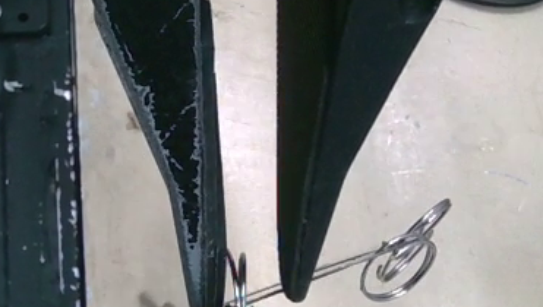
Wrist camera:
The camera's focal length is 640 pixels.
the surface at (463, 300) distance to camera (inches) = 15.4
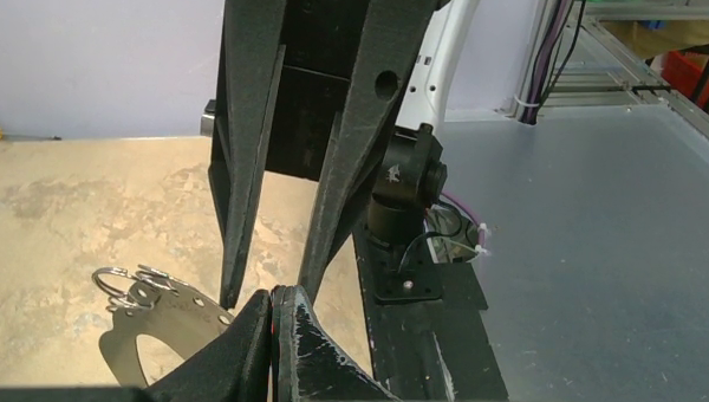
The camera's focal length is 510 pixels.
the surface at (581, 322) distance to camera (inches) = 20.3
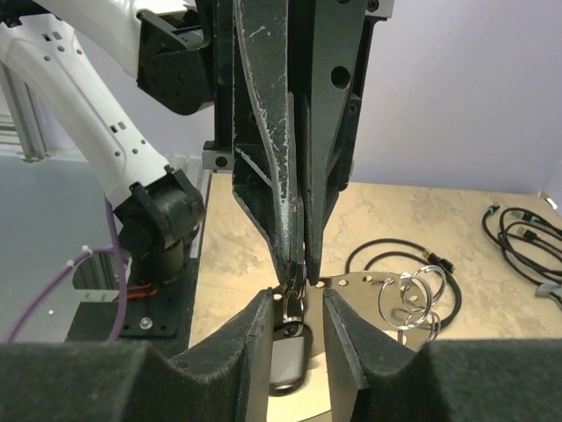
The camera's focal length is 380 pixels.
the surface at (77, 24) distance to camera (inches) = 12.6
